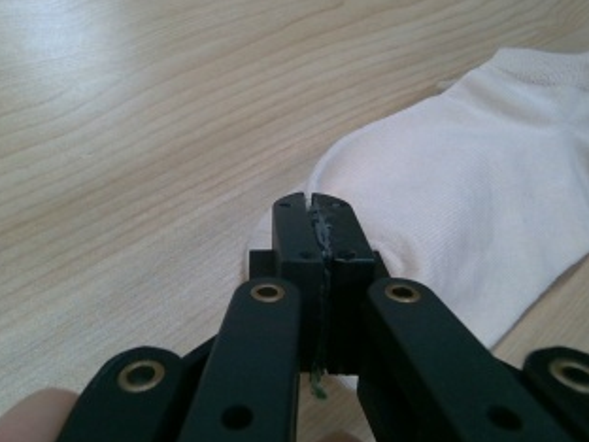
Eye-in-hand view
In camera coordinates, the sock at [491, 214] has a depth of 15 cm.
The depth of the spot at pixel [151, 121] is 16 cm.
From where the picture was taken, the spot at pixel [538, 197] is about 17 cm away.
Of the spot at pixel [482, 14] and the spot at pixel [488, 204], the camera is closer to the spot at pixel [488, 204].
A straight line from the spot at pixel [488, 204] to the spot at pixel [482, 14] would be 18 cm long.
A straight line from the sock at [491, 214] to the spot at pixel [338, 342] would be 9 cm long.
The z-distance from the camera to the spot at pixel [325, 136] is 18 cm.
